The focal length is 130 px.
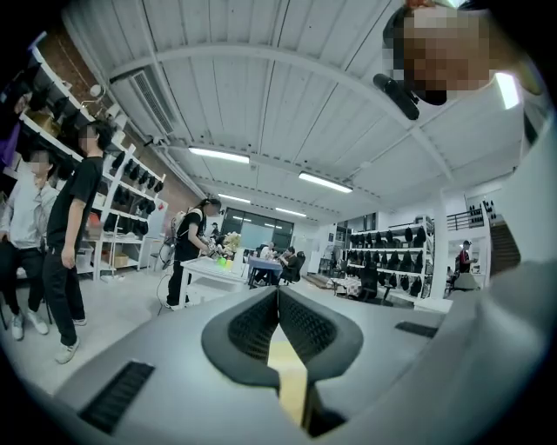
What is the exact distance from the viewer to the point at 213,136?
220.4 centimetres

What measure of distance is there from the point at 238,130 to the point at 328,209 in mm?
3946

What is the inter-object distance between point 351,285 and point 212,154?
3.585 m

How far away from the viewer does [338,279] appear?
2.708m

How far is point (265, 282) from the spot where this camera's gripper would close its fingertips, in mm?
3444

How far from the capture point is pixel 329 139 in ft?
6.090

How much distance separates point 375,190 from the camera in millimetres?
2864

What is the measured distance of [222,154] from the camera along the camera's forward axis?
7.014 feet

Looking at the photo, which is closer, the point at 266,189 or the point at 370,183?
the point at 370,183

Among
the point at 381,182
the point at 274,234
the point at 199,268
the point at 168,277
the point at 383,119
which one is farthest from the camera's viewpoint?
the point at 274,234

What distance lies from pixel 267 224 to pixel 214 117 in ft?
12.375

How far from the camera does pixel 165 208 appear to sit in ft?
8.233

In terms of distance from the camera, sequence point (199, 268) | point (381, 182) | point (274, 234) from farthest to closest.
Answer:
point (274, 234)
point (381, 182)
point (199, 268)

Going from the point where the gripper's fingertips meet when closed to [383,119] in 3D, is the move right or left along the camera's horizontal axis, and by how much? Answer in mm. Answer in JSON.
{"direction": "right", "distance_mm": 1407}

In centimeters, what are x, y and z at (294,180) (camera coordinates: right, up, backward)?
(45.9, 111.5, -336.7)

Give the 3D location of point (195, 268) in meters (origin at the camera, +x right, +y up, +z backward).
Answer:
(-0.702, -0.401, -0.993)

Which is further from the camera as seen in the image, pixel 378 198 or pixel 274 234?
pixel 274 234

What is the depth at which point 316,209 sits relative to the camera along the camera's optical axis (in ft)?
15.748

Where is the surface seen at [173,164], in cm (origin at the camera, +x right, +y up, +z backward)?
(-267.2, 149.7, -272.9)

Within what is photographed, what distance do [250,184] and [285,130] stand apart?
8.150 feet

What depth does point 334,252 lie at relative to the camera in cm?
501.4

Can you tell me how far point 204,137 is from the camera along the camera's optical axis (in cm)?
224.0

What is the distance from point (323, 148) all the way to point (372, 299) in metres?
2.900

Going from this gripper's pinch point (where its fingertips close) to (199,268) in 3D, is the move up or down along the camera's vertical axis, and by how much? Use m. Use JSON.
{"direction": "down", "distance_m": 0.350}

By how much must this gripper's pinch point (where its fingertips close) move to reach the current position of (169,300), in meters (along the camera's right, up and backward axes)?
(-1.376, -0.938, -1.137)

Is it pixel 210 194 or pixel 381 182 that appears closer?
pixel 381 182

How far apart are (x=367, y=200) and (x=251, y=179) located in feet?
10.897
